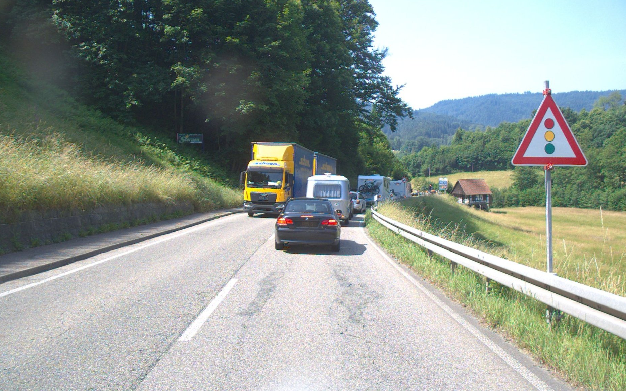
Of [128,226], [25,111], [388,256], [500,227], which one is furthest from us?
[500,227]

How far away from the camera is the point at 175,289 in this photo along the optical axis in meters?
8.42

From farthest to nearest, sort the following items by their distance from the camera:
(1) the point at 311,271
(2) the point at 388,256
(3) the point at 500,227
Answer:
(3) the point at 500,227, (2) the point at 388,256, (1) the point at 311,271

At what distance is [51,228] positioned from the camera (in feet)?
46.1

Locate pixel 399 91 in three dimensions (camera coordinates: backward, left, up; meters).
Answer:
(-77.65, -12.41, 14.29)

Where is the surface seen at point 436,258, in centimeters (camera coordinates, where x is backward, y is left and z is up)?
(-1087, -249, -121)

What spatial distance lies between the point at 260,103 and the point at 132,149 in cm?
1010

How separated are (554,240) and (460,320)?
66856mm

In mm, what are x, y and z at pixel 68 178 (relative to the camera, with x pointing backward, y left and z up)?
(-15310, 6867, 466)

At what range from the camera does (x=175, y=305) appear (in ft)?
23.9

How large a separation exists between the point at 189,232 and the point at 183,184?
8403 millimetres

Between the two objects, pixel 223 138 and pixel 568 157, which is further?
pixel 223 138

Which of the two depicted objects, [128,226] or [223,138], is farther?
[223,138]

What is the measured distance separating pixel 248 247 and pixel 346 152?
6026cm

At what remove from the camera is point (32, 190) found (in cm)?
1318

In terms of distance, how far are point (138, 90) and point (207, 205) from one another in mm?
14274

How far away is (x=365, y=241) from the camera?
17099 millimetres

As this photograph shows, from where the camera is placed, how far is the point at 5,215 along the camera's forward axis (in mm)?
11903

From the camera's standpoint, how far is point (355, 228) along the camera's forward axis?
2290 cm

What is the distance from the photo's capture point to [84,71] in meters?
41.0

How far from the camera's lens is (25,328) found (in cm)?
607

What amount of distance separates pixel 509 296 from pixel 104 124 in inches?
1443
